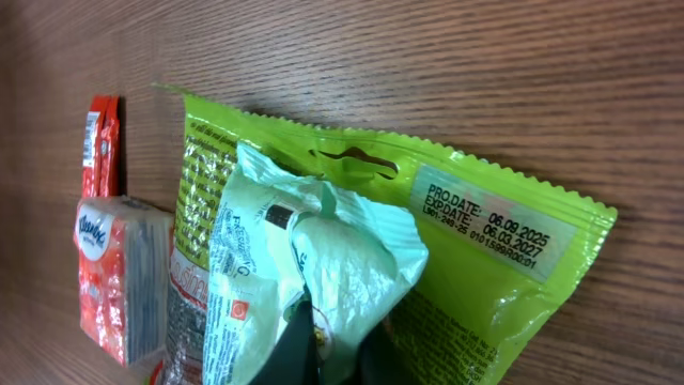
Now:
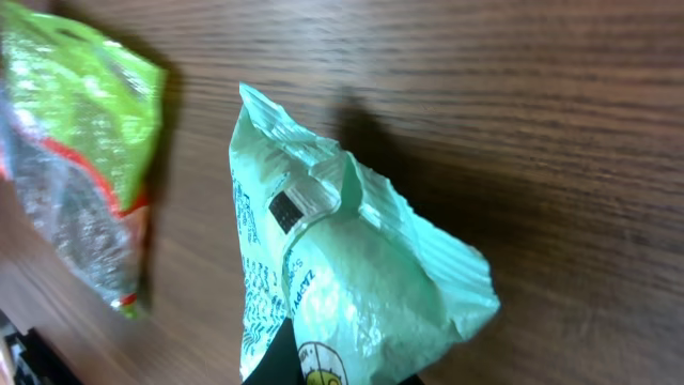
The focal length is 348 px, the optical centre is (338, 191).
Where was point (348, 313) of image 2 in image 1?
moved
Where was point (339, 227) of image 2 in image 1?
moved
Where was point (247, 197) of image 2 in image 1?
moved
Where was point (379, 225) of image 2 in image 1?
moved
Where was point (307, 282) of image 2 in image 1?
moved
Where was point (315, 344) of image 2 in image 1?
moved
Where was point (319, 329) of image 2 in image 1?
moved
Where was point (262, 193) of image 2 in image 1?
moved
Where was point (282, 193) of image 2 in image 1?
moved
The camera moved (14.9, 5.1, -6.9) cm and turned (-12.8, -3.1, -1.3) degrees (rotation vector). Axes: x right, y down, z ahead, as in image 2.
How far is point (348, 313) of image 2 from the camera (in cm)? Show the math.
In image 1: it moved, so can't triangulate
Depth by eye ≈ 6.4 cm
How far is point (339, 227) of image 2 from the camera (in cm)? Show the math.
In image 1: it moved, so can't triangulate
Depth by eye ≈ 7.2 cm
